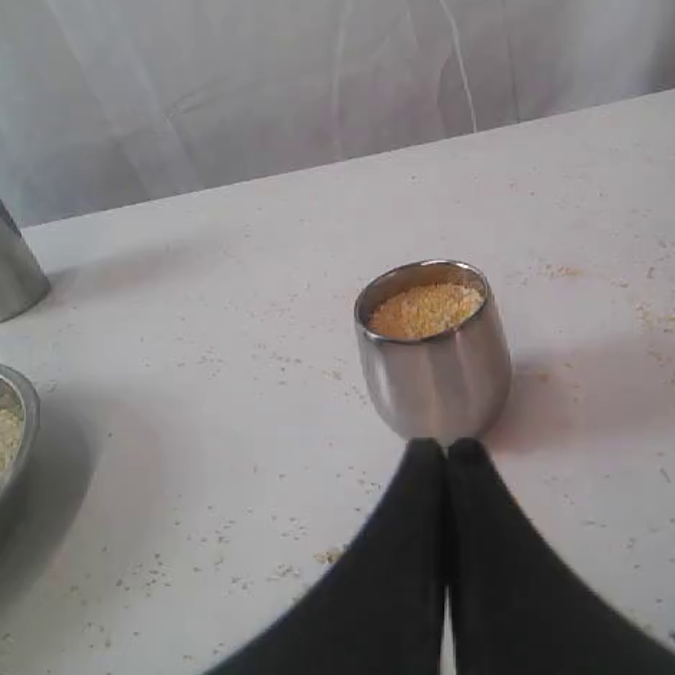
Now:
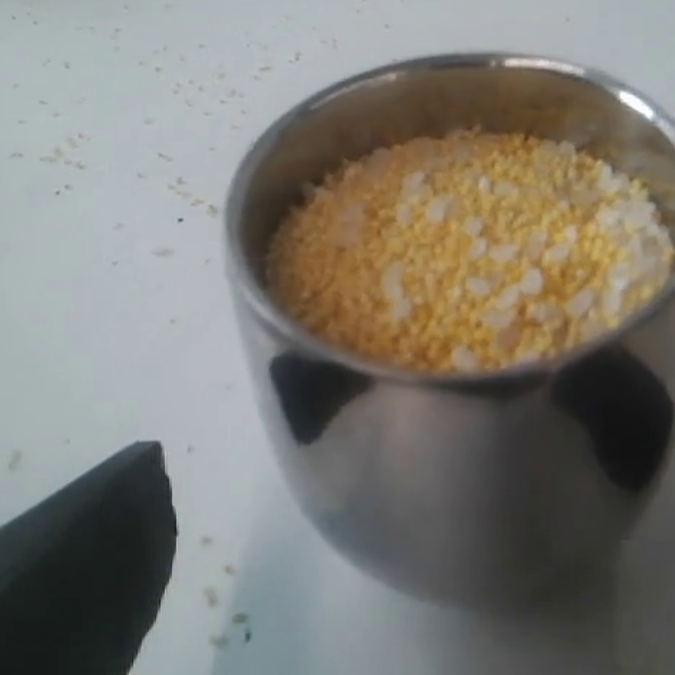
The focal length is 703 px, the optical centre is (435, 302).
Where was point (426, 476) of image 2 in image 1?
[432, 374]
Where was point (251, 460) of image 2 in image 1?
[359, 440]
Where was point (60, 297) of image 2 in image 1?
[243, 412]
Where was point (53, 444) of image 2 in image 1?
[271, 459]
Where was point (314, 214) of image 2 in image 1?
[377, 320]
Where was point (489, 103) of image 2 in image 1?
[421, 276]
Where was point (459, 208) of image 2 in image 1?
[421, 307]
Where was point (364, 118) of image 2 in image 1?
[383, 289]
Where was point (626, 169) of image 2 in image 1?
[469, 286]
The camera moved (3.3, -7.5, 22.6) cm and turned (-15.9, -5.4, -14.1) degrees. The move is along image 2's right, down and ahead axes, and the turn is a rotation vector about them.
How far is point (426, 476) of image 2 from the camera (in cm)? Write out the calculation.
Match in image 1: (432, 374)
Lens distortion: small
With the camera's turn undone = (432, 374) rotated by (15.9, 5.4, 14.1) degrees = (505, 184)
Shift in y = 184 - 476 = -292 px
Pixels from centre = 184 - 302 = -118 px
Depth = (focal length · move down - pixels from centre · move ahead) / shift = (703 · (-7.5) - (-118) · 22.6) / (-292) = (-5272.5 - (-2666.8)) / (-292) = -2605.7 / (-292) = 8.9 cm
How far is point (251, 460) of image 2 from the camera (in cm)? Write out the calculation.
Match in image 1: (359, 440)
Lens distortion: small
With the camera's turn undone = (359, 440) rotated by (15.9, 5.4, 14.1) degrees = (419, 230)
Shift in y = 230 - 460 = -230 px
Pixels from centre = 230 - 302 = -72 px
Depth = (focal length · move down - pixels from centre · move ahead) / shift = (703 · (-7.5) - (-72) · 22.6) / (-230) = (-5272.5 - (-1627.2)) / (-230) = -3645.3 / (-230) = 15.8 cm
